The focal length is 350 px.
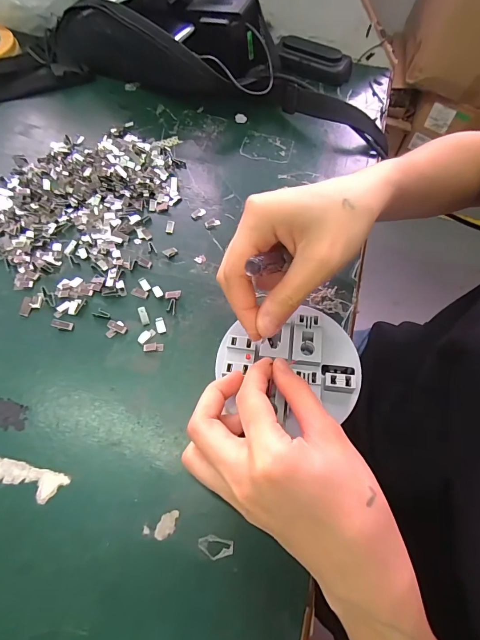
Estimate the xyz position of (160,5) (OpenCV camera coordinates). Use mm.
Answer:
(-94, -380, 408)

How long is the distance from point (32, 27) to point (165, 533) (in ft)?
2.011

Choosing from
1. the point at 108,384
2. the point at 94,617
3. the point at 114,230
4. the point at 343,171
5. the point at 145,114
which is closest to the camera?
the point at 94,617

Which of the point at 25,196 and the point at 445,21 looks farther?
the point at 445,21

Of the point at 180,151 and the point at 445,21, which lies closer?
the point at 180,151

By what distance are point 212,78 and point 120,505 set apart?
1.314ft

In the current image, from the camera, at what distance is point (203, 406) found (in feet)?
0.704

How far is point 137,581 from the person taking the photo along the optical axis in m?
0.217

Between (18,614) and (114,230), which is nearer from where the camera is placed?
(18,614)

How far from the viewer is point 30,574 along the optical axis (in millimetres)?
217

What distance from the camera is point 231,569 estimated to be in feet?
0.710

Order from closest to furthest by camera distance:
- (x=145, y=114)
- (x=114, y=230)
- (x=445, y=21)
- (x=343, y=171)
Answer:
(x=114, y=230) → (x=343, y=171) → (x=145, y=114) → (x=445, y=21)

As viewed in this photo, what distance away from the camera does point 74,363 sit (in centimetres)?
27.7

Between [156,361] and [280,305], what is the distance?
11.8 centimetres

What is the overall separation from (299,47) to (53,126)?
1.058ft

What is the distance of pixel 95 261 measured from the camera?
12.35 inches

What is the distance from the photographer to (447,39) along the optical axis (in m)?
0.987

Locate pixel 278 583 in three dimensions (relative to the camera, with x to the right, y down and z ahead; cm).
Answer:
(2.3, 14.8, 21.0)

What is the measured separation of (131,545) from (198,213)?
26.4 centimetres

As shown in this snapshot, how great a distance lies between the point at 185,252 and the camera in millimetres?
320

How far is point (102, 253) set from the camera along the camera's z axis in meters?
0.318

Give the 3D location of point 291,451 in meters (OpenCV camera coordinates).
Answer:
(0.026, 0.063, 0.175)
